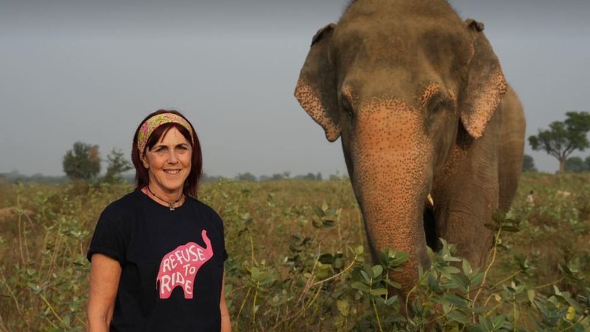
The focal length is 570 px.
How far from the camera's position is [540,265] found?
6273 millimetres

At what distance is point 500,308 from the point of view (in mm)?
4680

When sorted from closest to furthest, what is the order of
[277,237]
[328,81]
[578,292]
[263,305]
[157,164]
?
[157,164] → [263,305] → [328,81] → [578,292] → [277,237]

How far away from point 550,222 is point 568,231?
3.88ft

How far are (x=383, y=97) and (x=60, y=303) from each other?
6.70 feet

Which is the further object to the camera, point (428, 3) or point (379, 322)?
point (428, 3)

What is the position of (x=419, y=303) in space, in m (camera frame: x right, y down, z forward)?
(0.50, 0.55, 2.29)

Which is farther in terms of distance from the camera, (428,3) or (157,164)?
(428,3)

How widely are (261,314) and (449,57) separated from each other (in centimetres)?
195

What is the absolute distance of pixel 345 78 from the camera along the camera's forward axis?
3416 millimetres

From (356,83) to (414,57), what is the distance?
37 centimetres

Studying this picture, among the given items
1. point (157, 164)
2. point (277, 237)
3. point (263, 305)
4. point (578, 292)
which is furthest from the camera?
point (277, 237)

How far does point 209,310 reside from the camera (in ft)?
6.62

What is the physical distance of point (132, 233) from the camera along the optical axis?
1.88 m

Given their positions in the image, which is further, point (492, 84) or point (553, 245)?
point (553, 245)

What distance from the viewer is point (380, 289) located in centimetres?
215

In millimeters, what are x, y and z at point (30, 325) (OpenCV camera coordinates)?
(-1540, 926, 3324)

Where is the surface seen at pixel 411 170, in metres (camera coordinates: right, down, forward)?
(0.61, 0.03, 3.02)

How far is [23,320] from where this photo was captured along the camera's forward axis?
3.35m

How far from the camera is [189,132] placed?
2055 mm

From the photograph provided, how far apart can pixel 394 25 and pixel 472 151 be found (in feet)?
3.80

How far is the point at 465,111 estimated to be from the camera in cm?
373

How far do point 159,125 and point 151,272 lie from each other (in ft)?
1.63
